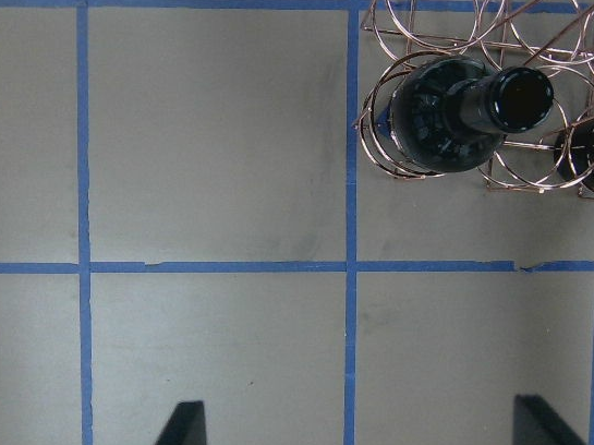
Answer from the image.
<question>Before approaching the bottle located at (450,113), how far must I move horizontally and vertically to be lined up? [mm] Tell me briefly.</question>
<answer>59 mm to the right and 107 mm up, roughly.</answer>
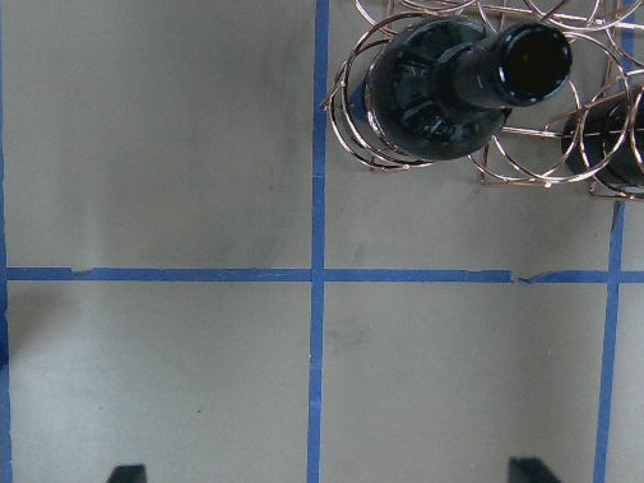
<question>Before approaching the bottle located at (439,91), how far must I move horizontally and vertically to be lined up? [mm] Tell me briefly.</question>
<answer>59 mm to the right and 123 mm up, roughly.</answer>
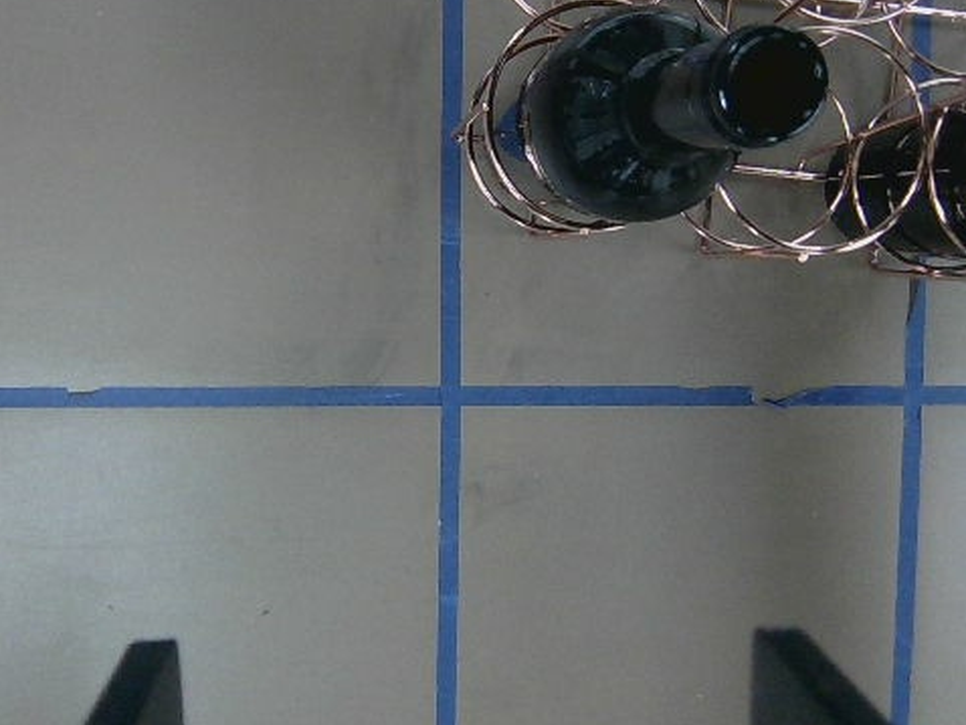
<question>Before approaching the bottle located at (643,106), how far must I move horizontally and vertically to be lined up? [mm] Tell me briefly.</question>
<answer>60 mm to the right and 107 mm up, roughly.</answer>
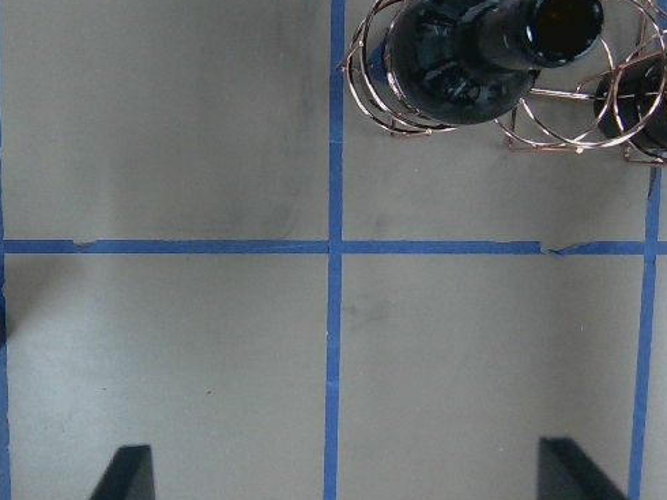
<question>Before approaching the bottle located at (462,52), how far must I move horizontally and vertically to be lined up? [mm] Tell me briefly.</question>
<answer>59 mm to the right and 120 mm up, roughly.</answer>
